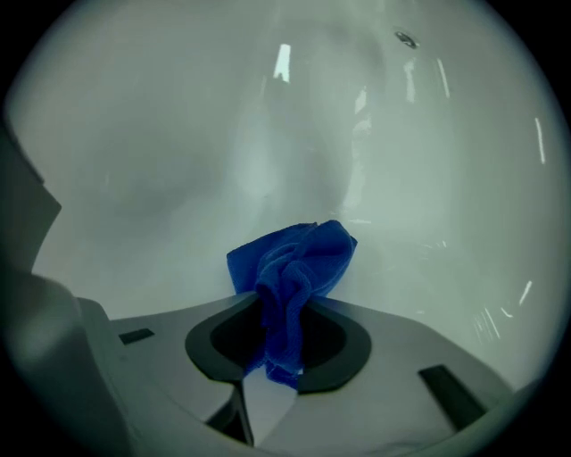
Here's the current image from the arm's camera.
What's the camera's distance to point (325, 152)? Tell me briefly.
About 0.20 m.
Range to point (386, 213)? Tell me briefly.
It's roughly 0.21 m from the lens.
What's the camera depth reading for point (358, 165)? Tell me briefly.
Close to 0.21 m.
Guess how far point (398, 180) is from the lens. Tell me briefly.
About 0.21 m from the camera.
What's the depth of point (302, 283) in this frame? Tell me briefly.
The camera is 0.09 m from point (302, 283).
